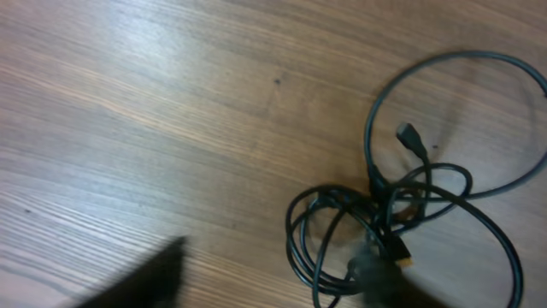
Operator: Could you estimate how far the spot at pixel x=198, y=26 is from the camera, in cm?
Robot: 26.6
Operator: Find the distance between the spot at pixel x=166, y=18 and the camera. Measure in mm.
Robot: 265
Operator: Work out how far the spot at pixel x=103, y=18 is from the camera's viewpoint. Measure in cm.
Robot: 26.5
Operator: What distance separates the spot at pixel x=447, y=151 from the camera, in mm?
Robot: 292
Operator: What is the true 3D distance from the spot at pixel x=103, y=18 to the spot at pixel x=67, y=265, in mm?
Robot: 288
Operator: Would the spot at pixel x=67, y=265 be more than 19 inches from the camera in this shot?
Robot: No
